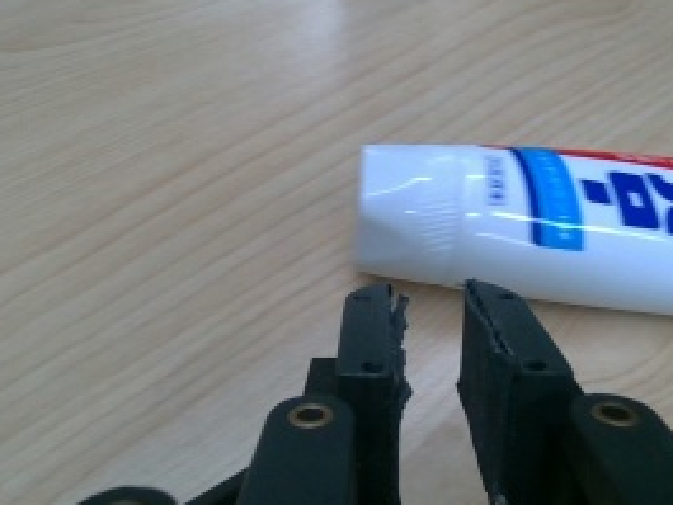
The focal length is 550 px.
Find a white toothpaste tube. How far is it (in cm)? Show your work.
Location: (653, 234)
Endpoints: (619, 309), (638, 155)
Apparent size = √((638 - 619)² + (309 - 155)²) = 155 px
True size ≈ 4.4 cm
Distance from the camera = focal length × true size / apparent size = 550 × 4.4 / 155 = 15.6 cm
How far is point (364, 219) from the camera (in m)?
0.14
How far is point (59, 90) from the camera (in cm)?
21.1
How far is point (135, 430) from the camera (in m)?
0.15
